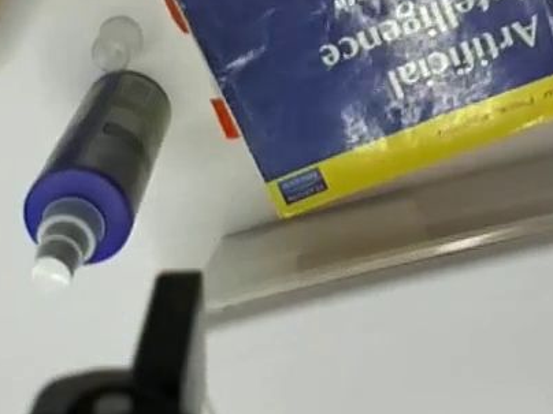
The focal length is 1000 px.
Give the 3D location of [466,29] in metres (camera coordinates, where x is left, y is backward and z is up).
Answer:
(-0.097, -0.514, 0.092)

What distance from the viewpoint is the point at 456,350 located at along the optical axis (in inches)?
19.78

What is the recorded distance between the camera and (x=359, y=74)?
53.0cm

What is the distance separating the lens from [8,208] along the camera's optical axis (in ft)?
2.056

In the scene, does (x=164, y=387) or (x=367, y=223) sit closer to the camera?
(x=164, y=387)

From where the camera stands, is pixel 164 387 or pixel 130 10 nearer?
pixel 164 387

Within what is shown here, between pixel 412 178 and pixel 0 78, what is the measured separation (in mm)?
250

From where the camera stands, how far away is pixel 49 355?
678 mm

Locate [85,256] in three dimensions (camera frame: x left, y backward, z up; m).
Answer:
(0.086, -0.452, -0.022)

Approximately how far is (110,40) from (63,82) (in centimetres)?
5.4

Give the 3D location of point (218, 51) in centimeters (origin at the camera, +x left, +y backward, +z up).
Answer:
(3.1, -52.9, 8.2)

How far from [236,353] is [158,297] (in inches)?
14.37

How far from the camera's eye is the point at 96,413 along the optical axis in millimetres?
114

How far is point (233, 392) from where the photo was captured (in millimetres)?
519

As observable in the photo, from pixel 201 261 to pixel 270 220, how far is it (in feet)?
0.175

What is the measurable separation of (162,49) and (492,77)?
0.186m

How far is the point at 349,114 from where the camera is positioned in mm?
541

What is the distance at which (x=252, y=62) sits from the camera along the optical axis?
1.743 ft

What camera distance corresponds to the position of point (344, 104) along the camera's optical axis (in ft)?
1.766

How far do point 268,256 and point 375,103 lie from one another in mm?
104
